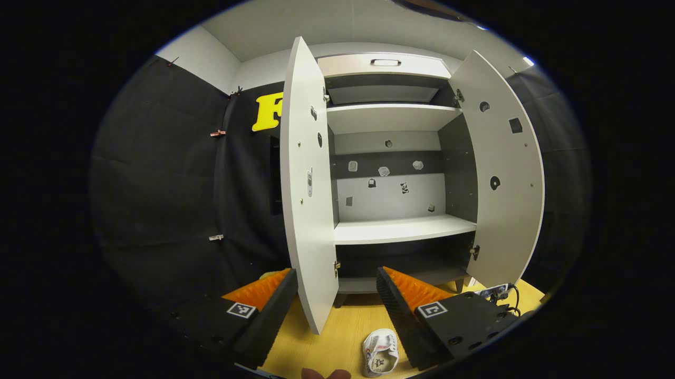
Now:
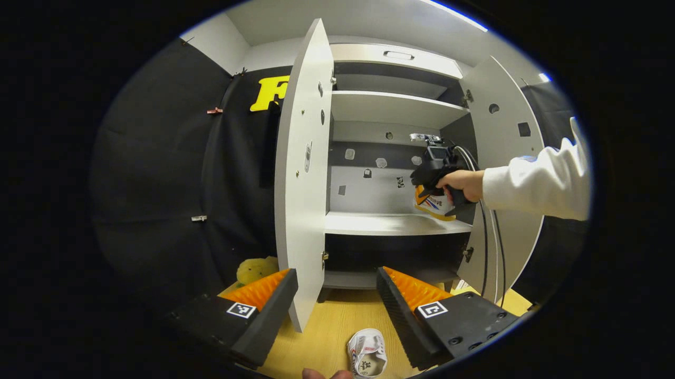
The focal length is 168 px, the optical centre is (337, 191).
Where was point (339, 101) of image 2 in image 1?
[335, 117]
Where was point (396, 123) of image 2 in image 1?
[393, 131]
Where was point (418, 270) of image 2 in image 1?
[429, 272]
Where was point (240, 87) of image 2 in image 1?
[238, 106]
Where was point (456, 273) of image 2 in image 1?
[466, 271]
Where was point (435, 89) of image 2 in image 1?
[426, 92]
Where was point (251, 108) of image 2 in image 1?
[253, 128]
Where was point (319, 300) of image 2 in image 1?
[336, 305]
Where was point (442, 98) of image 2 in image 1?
[435, 100]
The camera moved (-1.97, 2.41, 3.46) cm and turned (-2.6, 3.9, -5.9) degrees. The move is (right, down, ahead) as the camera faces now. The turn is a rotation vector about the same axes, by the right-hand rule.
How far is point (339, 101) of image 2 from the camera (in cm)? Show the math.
Match in image 1: (335, 117)
Lens distortion: too large to triangulate
Estimated depth ~ 49.2 cm
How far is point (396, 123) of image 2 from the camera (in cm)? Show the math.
Match in image 1: (393, 131)
Lens distortion: too large to triangulate
Estimated depth ~ 65.2 cm
